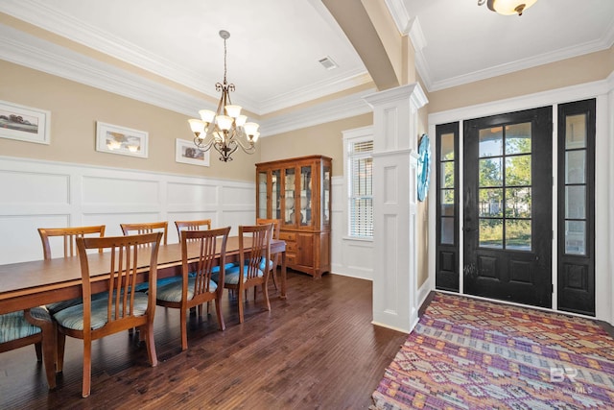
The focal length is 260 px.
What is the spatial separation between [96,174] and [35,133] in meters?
0.66

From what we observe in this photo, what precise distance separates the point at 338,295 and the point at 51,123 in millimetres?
3982

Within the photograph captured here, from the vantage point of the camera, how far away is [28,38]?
2609mm

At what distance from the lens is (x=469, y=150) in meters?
3.34

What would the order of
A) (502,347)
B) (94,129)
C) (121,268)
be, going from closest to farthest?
(121,268) → (502,347) → (94,129)

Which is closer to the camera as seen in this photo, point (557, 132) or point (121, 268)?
point (121, 268)

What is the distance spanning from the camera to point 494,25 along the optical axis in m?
2.43

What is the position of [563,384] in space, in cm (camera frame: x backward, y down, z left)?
(-172, 120, -171)

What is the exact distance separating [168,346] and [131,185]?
7.91ft

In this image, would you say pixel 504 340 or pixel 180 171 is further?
pixel 180 171

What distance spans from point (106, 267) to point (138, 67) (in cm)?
278

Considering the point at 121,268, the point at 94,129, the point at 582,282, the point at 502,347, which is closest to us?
the point at 121,268

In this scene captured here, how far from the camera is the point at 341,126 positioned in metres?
4.39

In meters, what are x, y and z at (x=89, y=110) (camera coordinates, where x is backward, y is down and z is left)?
(-3.25, -1.18, 2.74)

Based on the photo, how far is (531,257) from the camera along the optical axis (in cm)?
301

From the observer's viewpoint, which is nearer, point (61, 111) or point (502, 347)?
point (502, 347)

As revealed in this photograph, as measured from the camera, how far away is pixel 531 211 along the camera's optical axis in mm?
3020

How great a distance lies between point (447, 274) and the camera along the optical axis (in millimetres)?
3498

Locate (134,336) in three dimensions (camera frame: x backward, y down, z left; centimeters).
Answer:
(-228, 116, 153)

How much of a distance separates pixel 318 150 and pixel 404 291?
298cm

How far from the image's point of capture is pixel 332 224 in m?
4.53

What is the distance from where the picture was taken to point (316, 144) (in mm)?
4695

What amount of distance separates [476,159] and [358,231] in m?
1.94
